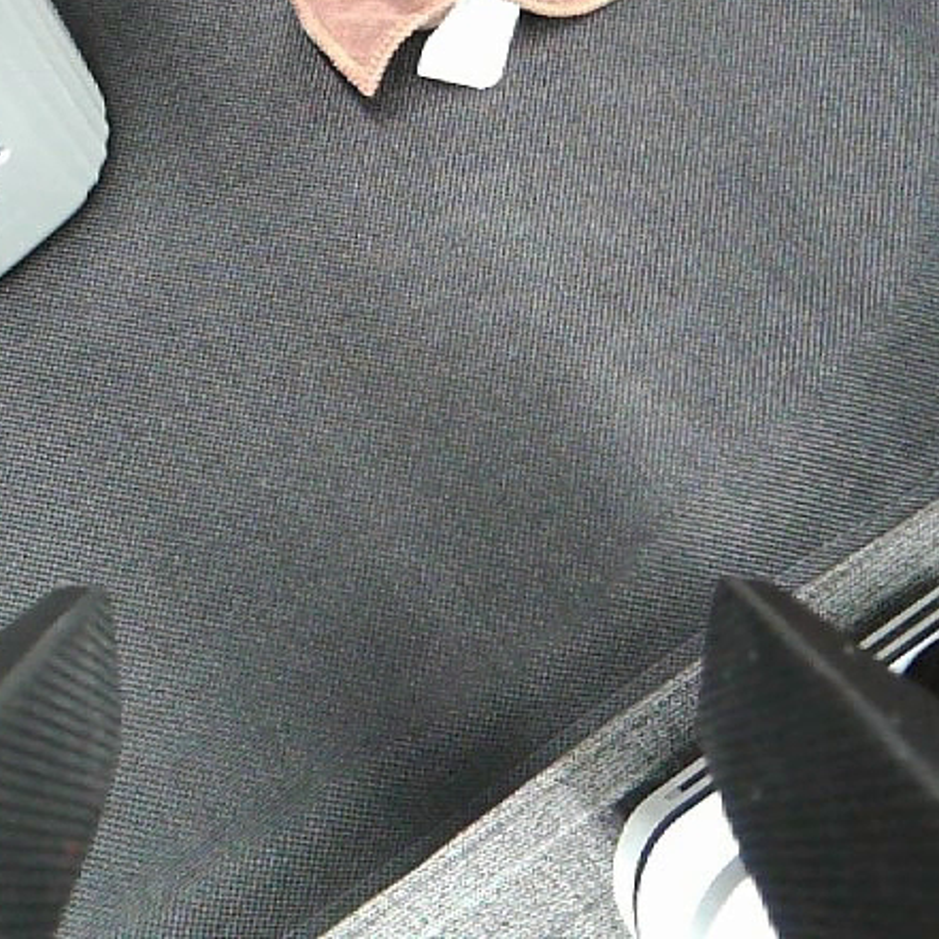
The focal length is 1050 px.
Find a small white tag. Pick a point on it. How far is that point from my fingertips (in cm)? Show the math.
Where the fingertips would meet: pixel (406, 657), depth ≈ 12.1 cm
Small white tag: pixel (465, 54), depth ≈ 34.6 cm
Forward = object depth - fingertip depth = 34.6 - 12.1 = 22.5 cm
Right of the fingertips ≈ 1.9 cm
Down from the fingertips ≈ -13.9 cm
Distance = √(forward² + right² + down²) = √(22.5² + 1.9² + (-13.9)²) = 26.5 cm
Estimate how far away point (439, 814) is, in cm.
29.8
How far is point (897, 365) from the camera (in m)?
0.322
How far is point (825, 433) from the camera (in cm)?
31.9
